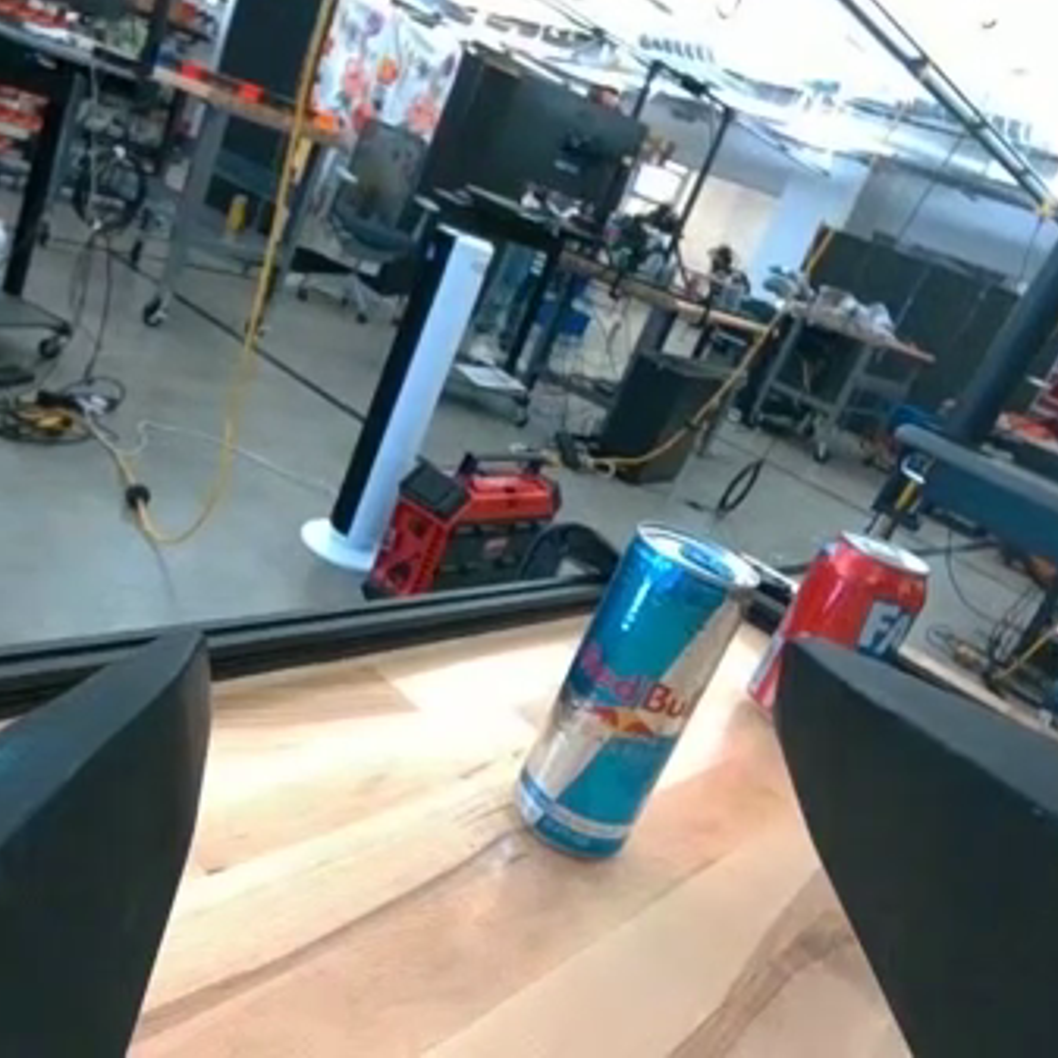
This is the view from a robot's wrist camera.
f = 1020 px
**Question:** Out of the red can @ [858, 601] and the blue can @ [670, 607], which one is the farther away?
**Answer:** The red can.

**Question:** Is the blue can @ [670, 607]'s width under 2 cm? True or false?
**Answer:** False.

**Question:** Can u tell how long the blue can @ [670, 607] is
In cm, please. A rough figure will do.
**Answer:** 14 cm.

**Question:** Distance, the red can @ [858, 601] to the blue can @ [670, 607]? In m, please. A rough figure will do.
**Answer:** 0.25 m.

